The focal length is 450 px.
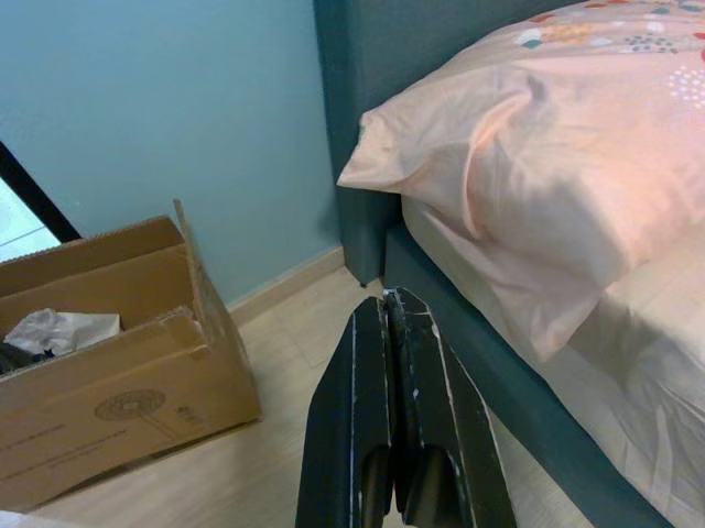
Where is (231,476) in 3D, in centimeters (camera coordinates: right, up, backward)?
(-22.5, -38.9, -82.4)

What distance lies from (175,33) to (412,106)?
30.0 cm

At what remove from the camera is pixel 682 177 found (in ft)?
1.552

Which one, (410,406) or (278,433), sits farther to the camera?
(278,433)

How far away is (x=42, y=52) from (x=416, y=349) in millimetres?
574

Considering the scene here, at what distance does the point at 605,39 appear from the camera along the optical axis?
558 millimetres

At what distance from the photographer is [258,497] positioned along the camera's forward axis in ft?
2.647

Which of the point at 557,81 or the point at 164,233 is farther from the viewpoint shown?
the point at 164,233

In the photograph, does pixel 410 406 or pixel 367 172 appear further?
pixel 367 172

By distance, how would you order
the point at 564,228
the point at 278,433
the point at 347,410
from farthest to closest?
the point at 278,433
the point at 564,228
the point at 347,410

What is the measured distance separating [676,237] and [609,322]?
0.382 ft

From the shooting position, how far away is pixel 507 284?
0.551 metres

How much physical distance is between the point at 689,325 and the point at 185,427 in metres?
0.740

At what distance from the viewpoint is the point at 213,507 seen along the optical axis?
0.797 metres

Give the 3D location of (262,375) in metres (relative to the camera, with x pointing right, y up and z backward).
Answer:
(-0.188, -0.228, -0.921)

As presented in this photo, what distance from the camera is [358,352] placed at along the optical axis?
0.262ft

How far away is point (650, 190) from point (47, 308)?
0.814 metres

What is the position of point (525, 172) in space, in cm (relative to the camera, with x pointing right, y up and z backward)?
(18.0, 9.7, -47.7)

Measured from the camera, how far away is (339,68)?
62.5 centimetres

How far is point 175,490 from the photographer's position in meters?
0.810

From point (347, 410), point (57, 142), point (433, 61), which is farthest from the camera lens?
point (433, 61)

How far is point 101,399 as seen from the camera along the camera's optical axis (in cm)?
58.9

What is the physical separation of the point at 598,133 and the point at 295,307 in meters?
0.706
